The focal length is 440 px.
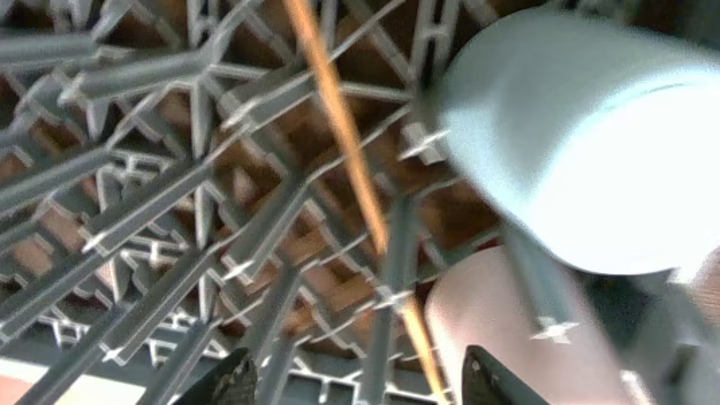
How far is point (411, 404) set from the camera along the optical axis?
0.280 meters

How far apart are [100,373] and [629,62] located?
1.070 feet

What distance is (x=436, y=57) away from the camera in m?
0.184

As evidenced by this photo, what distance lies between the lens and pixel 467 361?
0.290 feet

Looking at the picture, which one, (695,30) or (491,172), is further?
(695,30)

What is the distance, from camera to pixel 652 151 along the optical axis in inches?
3.92

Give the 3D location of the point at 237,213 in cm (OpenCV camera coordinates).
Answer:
(-6.3, 0.6, 22.6)

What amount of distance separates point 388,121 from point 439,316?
0.092 meters

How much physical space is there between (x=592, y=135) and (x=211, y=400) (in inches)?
3.68

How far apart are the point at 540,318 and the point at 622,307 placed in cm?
7.3

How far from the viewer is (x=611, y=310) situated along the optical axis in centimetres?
19.6

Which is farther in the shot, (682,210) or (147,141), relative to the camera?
(147,141)

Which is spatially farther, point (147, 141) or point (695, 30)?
point (147, 141)

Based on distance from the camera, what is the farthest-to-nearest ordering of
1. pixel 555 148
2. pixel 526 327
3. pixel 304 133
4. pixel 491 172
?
pixel 304 133, pixel 526 327, pixel 491 172, pixel 555 148

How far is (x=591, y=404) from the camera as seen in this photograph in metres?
0.137

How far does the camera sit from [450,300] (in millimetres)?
197

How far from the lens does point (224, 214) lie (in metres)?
0.223

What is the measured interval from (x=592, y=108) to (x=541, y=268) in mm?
81

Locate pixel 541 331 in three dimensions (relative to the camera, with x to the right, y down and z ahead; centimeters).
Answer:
(5.9, 4.2, 14.0)

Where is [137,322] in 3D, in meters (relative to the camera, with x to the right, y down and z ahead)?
(-0.096, 0.052, 0.187)

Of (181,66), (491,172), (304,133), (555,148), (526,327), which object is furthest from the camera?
(304,133)

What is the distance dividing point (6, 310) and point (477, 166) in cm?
19.8

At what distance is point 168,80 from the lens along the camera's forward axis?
0.175 metres
